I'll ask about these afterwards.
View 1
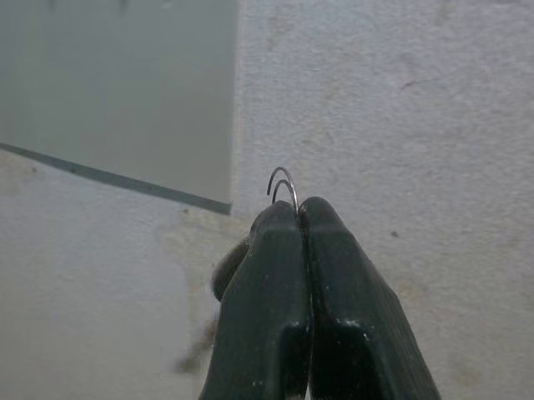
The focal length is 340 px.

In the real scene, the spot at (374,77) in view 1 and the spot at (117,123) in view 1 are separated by 16 cm, point to point.
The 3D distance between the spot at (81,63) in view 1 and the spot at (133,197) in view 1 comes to 9 cm.
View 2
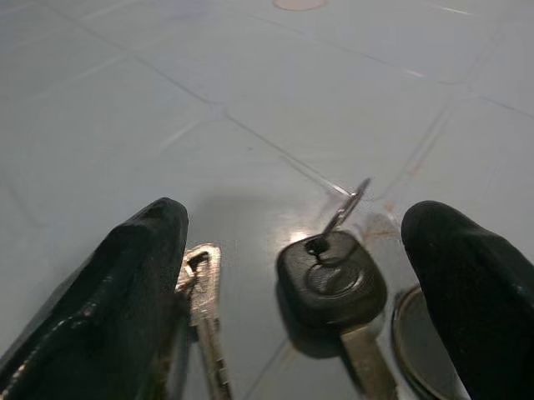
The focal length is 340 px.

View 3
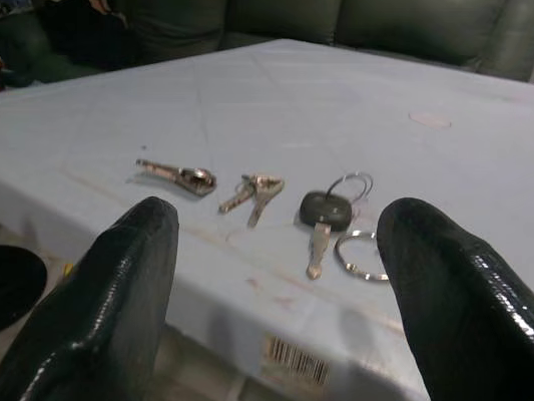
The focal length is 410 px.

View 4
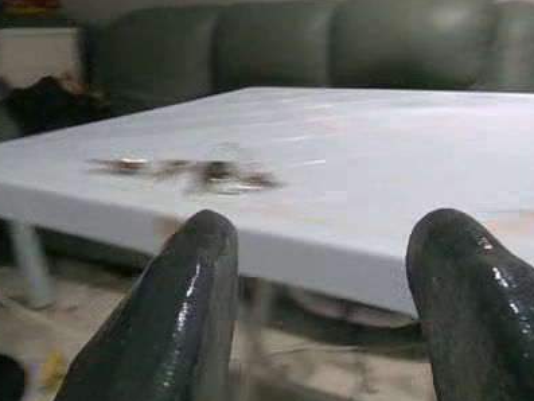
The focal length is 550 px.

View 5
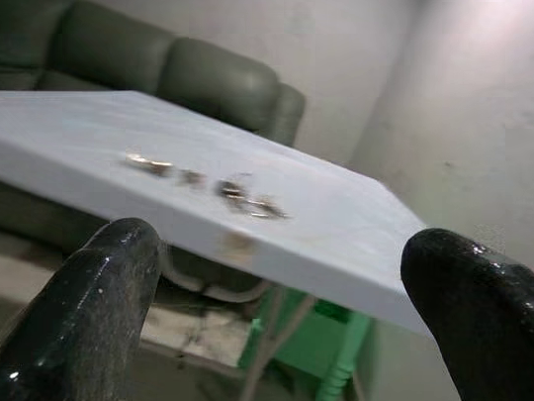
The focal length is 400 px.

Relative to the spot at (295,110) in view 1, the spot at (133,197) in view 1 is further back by 7 cm.
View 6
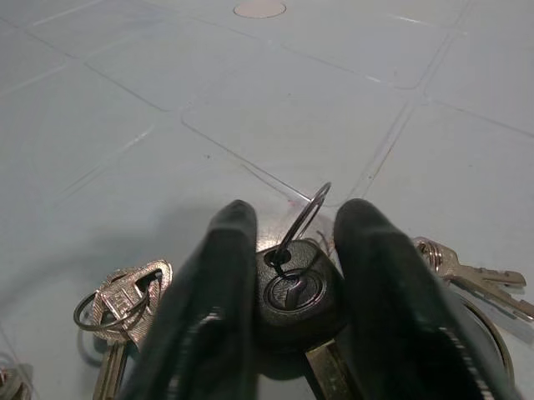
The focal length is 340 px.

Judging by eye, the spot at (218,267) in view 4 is 8 cm from the camera.
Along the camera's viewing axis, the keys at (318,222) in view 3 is 26 cm out.
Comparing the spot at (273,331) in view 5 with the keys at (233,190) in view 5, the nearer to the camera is the keys at (233,190) in view 5.
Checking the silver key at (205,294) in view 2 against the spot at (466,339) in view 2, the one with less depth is the spot at (466,339) in view 2.
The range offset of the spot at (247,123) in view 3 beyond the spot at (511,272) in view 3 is 35 cm.
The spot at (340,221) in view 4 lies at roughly 41 cm from the camera.
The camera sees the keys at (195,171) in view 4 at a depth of 55 cm.
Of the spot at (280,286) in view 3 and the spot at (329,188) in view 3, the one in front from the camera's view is the spot at (280,286) in view 3.
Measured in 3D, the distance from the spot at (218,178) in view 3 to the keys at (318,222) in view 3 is 9 cm.
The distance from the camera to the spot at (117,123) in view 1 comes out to 21 cm.
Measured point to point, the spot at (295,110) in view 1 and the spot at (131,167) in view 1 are 12 cm apart.
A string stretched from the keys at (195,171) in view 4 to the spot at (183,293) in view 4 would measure 49 cm.
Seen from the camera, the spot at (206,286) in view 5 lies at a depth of 90 cm.
